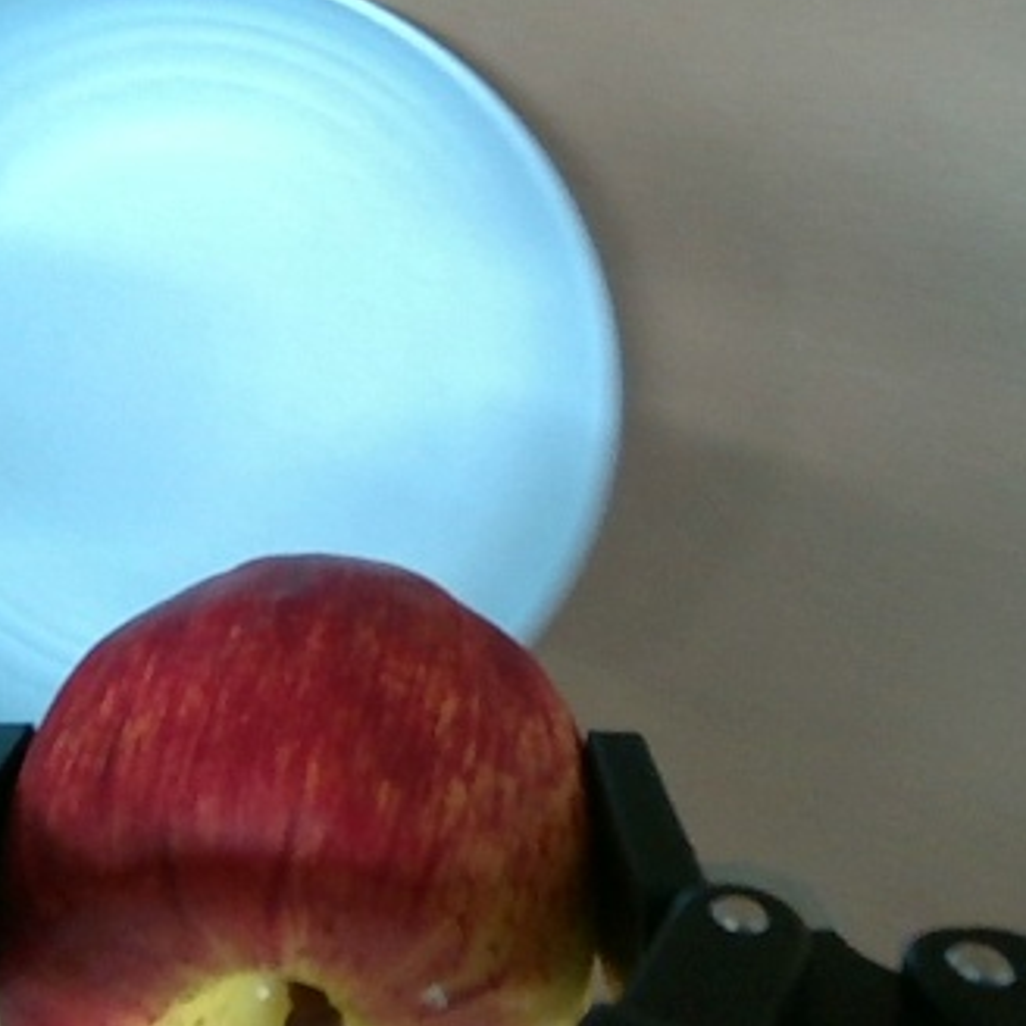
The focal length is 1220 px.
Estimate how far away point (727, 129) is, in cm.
28.0
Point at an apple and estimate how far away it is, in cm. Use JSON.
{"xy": [301, 836], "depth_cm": 11.7}
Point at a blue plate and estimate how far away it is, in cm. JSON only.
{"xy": [164, 273], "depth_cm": 29.0}
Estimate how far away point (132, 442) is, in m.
0.301
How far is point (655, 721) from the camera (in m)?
0.324
